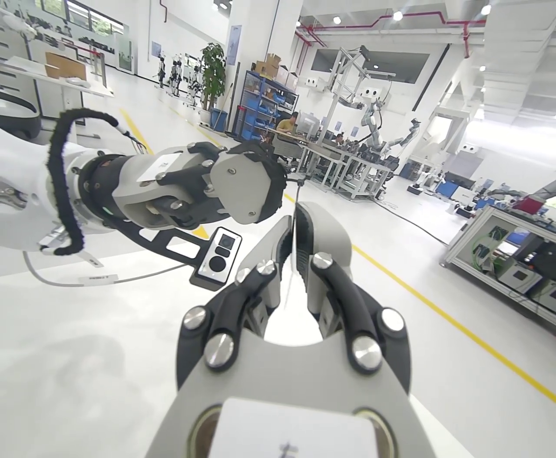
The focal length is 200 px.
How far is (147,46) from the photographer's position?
541.2 centimetres

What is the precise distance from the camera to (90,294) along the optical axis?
31.1cm

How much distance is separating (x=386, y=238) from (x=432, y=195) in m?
4.669

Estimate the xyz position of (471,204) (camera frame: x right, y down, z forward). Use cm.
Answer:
(475.0, -27.6, 520.6)

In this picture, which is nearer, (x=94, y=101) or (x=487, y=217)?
(x=487, y=217)

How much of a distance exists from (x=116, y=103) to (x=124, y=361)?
531.2 cm

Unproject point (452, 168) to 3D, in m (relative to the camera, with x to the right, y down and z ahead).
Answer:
(4.720, -1.356, 5.765)

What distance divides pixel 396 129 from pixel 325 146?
2795 mm

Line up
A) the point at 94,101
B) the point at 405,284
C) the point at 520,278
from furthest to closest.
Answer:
the point at 94,101 → the point at 520,278 → the point at 405,284

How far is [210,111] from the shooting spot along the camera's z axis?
494.1 centimetres

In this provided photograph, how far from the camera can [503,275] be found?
231.1 cm

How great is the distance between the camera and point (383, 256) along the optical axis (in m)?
2.314

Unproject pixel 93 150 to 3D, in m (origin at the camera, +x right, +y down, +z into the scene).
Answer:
(-0.174, -0.055, 0.167)

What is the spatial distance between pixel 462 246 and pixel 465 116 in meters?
5.010

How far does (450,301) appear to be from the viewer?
1.951 m

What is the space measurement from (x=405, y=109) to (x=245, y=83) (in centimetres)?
446.3

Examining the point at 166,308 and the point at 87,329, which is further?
the point at 166,308

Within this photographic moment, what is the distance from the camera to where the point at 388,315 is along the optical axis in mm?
66

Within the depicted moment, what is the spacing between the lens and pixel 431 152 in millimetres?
5730

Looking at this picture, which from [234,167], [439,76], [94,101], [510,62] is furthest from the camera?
[439,76]

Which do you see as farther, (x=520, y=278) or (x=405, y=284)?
(x=520, y=278)

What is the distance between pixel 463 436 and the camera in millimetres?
943

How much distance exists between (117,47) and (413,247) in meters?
8.490
